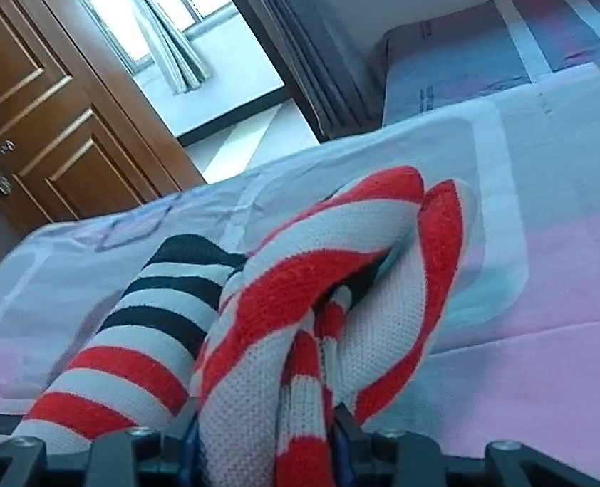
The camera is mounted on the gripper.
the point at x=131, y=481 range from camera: 0.07 m
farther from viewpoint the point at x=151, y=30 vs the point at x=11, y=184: the point at x=151, y=30
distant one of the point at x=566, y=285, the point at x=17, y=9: the point at x=17, y=9
